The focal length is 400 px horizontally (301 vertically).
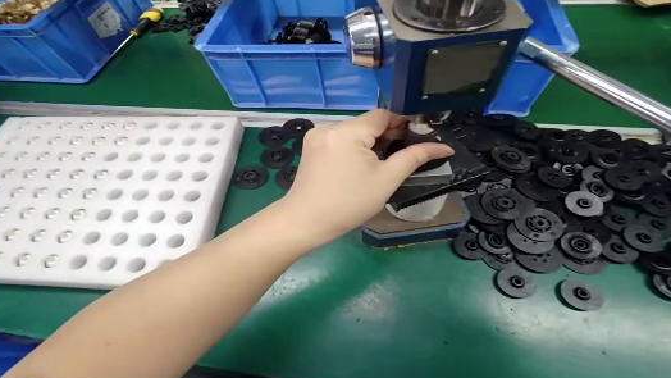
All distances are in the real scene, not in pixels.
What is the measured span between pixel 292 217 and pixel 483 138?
37.3 centimetres

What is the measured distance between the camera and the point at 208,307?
27.7 centimetres

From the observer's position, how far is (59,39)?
65.1 cm

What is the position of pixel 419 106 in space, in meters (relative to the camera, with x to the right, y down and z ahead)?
(0.051, -0.067, 0.238)

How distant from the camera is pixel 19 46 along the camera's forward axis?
25.12 inches

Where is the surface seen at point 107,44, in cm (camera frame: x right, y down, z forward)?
(-48.5, -40.5, 77.0)

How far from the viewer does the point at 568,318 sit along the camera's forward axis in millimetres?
455

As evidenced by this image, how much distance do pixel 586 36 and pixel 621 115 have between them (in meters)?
0.272

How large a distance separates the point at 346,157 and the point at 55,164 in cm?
52.2

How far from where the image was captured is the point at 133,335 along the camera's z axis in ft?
0.874

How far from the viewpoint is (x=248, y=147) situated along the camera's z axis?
603 mm

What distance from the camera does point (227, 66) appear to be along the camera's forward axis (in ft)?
1.815

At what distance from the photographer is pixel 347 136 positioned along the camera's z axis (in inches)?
10.41

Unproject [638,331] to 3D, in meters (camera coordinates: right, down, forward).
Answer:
(0.295, 0.178, 0.448)

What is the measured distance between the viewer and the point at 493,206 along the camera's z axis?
1.629 ft

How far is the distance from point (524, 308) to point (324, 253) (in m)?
0.220
